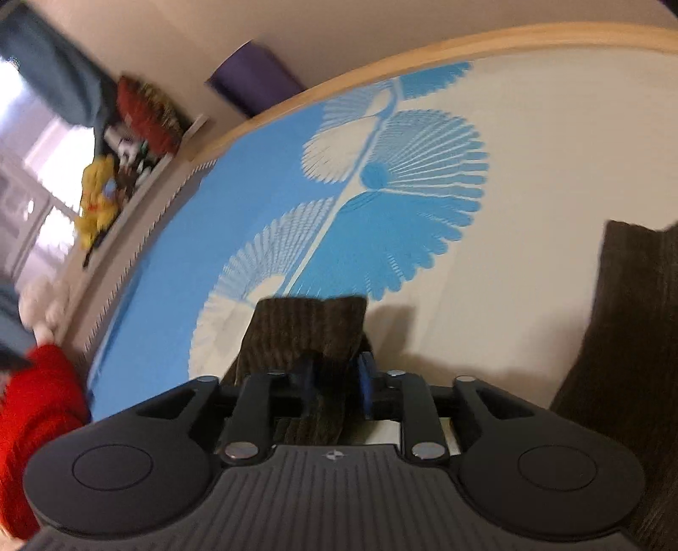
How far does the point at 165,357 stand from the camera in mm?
413

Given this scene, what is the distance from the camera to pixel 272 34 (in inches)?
30.58

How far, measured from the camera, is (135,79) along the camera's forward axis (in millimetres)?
788

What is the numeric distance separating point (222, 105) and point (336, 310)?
3.805 ft

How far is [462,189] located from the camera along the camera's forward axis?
0.226m

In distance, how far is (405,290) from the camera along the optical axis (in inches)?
8.53

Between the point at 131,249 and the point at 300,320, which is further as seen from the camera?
the point at 131,249

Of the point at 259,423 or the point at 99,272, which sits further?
the point at 99,272

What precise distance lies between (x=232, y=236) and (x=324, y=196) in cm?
18.7

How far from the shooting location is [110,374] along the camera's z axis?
1.896 feet

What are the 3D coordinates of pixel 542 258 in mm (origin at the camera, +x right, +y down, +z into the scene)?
(124, -16, 162)

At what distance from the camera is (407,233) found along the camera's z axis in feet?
0.790

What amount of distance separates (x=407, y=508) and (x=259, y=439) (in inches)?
1.38

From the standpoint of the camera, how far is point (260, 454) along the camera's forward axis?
0.056 m

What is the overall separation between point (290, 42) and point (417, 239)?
93.8 centimetres

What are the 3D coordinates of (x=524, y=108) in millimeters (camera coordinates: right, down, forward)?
(170, -158, 215)

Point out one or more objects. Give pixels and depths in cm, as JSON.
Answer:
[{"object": "leg cuff", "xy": [309, 326], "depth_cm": 15.8}]

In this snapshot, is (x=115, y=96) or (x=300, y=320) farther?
(x=115, y=96)
